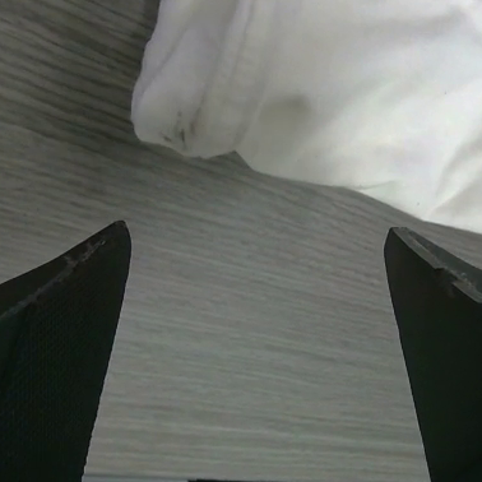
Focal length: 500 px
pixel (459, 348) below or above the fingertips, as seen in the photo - Below
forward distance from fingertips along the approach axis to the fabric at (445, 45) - 79 millimetres
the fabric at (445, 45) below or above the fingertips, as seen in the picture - Above
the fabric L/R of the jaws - Right
